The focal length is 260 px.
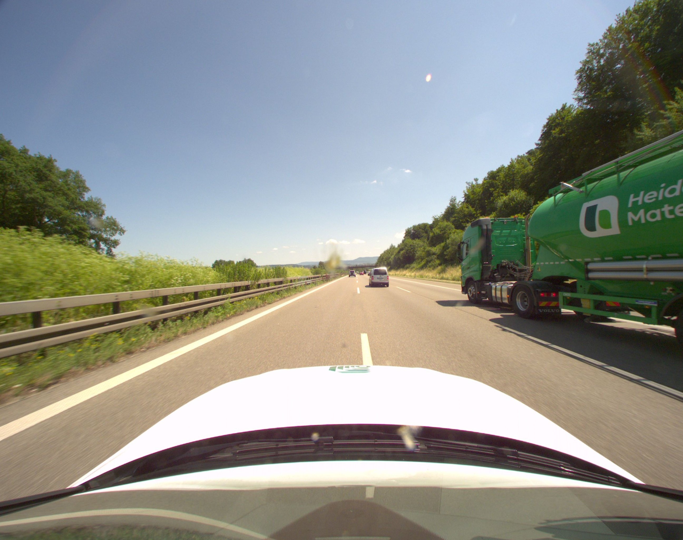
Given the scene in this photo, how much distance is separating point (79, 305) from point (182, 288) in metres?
2.68

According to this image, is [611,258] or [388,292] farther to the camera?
[388,292]

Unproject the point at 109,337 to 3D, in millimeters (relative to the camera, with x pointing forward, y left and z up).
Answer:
(4853, 4504, -1290)

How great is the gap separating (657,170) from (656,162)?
28cm

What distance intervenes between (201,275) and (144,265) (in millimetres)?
2545

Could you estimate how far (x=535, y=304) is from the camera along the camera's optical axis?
7579 millimetres

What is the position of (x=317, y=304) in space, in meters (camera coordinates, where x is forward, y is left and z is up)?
(11.85, 1.31, -1.65)

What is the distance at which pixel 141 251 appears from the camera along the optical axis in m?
6.80

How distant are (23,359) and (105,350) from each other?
37.0 inches

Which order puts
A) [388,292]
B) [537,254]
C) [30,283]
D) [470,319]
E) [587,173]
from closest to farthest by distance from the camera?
[30,283] → [587,173] → [470,319] → [537,254] → [388,292]

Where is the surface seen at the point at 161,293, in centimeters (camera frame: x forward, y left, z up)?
(641, 464, -61)

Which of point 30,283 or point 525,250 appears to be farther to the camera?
point 525,250

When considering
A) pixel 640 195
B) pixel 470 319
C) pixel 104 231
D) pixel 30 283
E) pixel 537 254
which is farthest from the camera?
pixel 104 231

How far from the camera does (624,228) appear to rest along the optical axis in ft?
16.5

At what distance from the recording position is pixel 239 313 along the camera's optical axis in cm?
922

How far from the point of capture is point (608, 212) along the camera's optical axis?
5.31 meters

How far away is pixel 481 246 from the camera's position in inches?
421

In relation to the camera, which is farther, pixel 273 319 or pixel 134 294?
pixel 273 319

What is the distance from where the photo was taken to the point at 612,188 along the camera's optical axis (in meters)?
5.35

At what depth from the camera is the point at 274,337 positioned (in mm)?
5897

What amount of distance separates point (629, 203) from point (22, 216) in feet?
253

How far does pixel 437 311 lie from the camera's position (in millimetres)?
9481

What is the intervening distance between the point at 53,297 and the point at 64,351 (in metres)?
1.53
